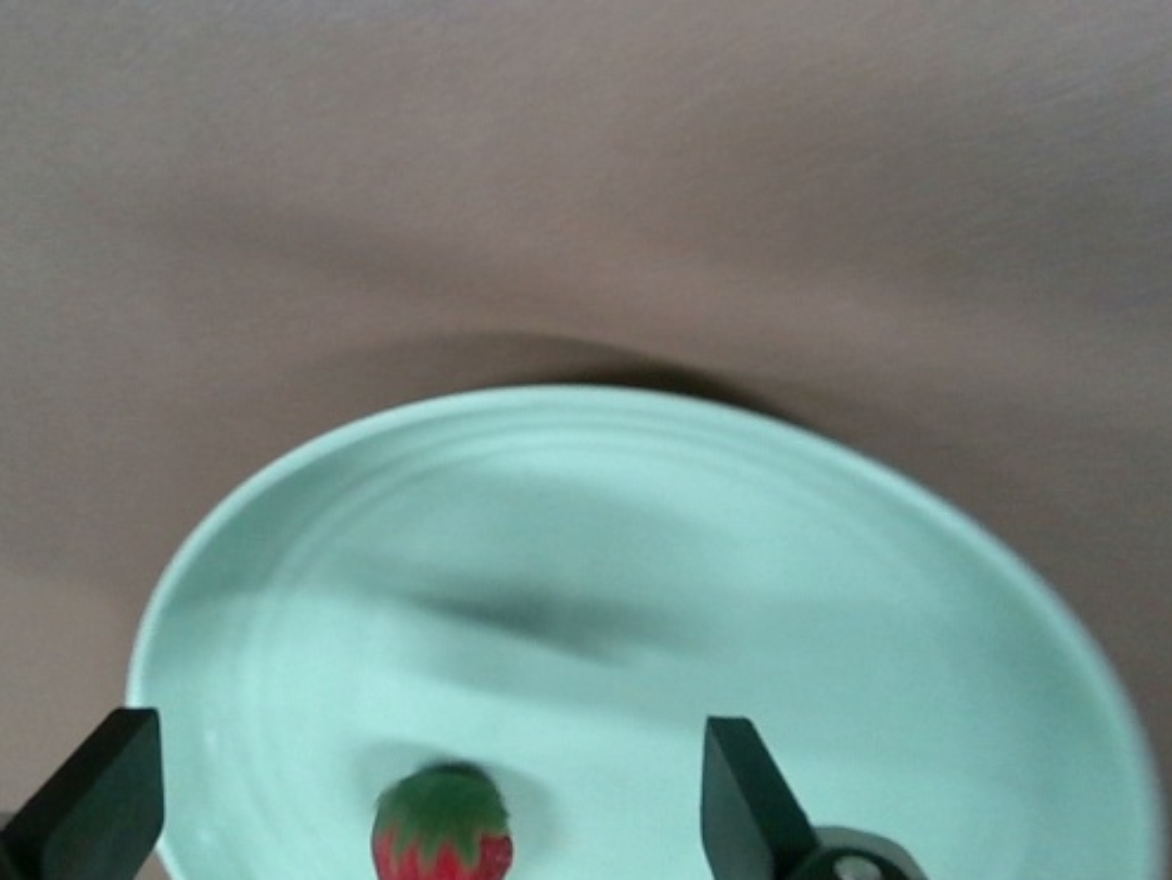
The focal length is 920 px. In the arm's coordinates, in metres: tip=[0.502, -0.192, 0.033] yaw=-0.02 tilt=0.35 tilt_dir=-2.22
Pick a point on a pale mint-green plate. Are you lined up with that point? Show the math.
Pale mint-green plate: pixel (523, 582)
Going straight down, the gripper lands at: (478, 651)
Offset right in the picture ≈ 0.010 m
Offset up in the picture ≈ 0.018 m
Picture right, in the arm's axes = (cos(yaw), sin(yaw)) = (cos(-0.02), sin(-0.02)) = (1.000, -0.020)
Picture up, in the arm's axes = (-sin(yaw), cos(yaw)) = (0.020, 1.000)
Move = offset right · picture right + offset up · picture up = 0.010 · (1.000, -0.020) + 0.018 · (0.020, 1.000) = (0.010, 0.018) m
Target = tip + move = (0.502, -0.192) + (0.010, 0.018) = (0.512, -0.174) m
Length of the move = √(0.010² + 0.018²) = 0.021 m
Lined up (within 0.02 m)? 0.021 ≥ 0.02, so no
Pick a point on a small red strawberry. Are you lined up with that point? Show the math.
Small red strawberry: pixel (444, 847)
Going straight down, the gripper lands at: (478, 651)
Offset right in the picture ≈ -0.005 m
Offset up in the picture ≈ -0.042 m
Picture right, in the arm's axes = (cos(yaw), sin(yaw)) = (cos(-0.02), sin(-0.02)) = (1.000, -0.020)
Picture up, in the arm's axes = (-sin(yaw), cos(yaw)) = (0.020, 1.000)
Move = offset right · picture right + offset up · picture up = -0.005 · (1.000, -0.020) + (-0.042) · (0.020, 1.000) = (-0.006, -0.042) m
Target = tip + move = (0.502, -0.192) + (-0.006, -0.042) = (0.496, -0.234) m
Length of the move = √((-0.006)² + (-0.042)²) = 0.042 m
Lined up (within 0.02 m)? 0.042 ≥ 0.02, so no
